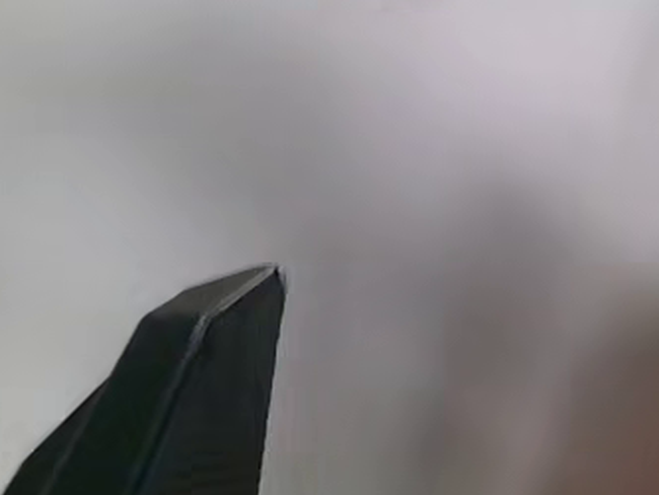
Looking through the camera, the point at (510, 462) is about 16.3 centimetres away.
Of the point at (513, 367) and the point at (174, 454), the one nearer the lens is the point at (174, 454).
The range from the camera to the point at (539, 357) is 17.6 centimetres.
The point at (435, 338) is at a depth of 17.4 centimetres.
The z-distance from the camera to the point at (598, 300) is 18.6 centimetres.
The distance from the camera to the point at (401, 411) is 16.4 centimetres.
